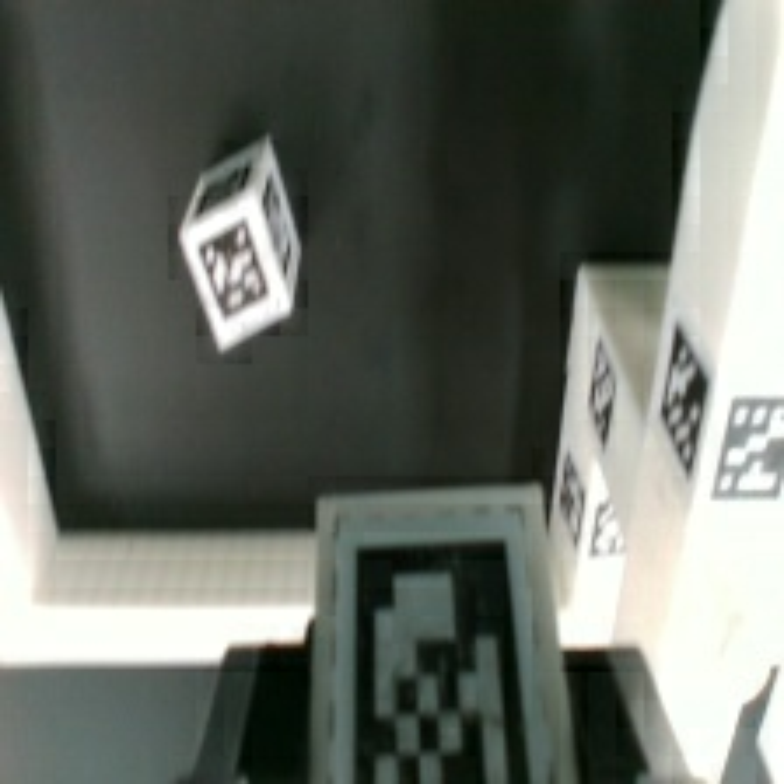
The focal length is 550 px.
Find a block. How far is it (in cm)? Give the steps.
Location: (239, 232)
Edge pixels: (185, 260), (296, 228)
Span in pixels = √((296 - 185)² + (260 - 228)²) = 116 px
True span ≈ 4.4 cm
Distance from the camera = focal length × true span / span in pixels = 550 × 4.4 / 116 = 20.9 cm
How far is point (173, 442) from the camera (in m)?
0.268
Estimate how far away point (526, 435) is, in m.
0.271
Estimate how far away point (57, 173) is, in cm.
22.4
